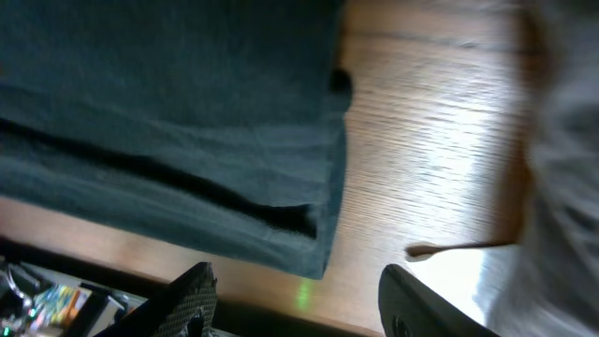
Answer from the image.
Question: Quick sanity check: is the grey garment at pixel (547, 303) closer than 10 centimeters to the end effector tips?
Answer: yes

